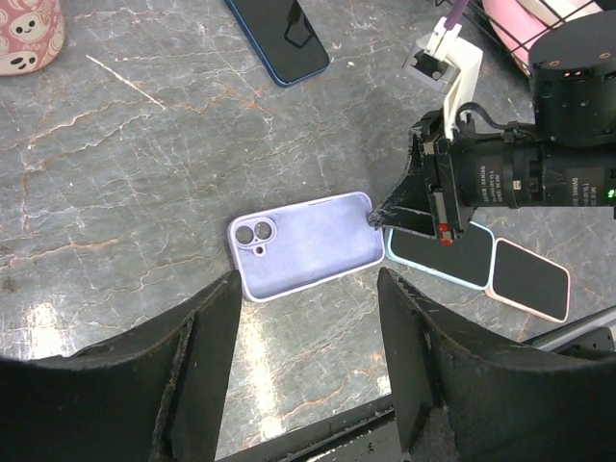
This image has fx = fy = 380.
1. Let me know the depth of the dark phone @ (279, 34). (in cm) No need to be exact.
37
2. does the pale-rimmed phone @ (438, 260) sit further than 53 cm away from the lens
no
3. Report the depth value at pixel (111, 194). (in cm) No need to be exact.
29
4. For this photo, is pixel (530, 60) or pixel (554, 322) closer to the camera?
pixel (530, 60)
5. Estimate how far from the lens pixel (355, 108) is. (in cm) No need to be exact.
41
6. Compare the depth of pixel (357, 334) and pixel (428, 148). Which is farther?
pixel (357, 334)
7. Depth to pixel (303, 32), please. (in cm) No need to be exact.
39
